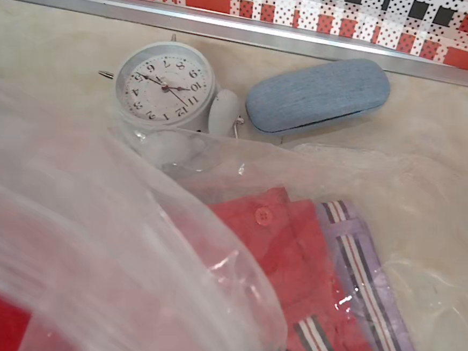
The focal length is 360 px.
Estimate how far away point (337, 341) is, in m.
0.281
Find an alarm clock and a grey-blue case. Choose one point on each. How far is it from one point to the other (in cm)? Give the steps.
Alarm clock: at (170, 93), depth ≈ 38.0 cm
Grey-blue case: at (317, 95), depth ≈ 41.5 cm
Gap in the image plane ≈ 16.0 cm
Depth gap = 41.5 − 38.0 = 3.5 cm
Straight-line distance = √(gap in the image plane² + depth gap²) = √(16.0² + 3.5²) = 16.4 cm
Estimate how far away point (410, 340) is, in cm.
30.3
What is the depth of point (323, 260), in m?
0.312
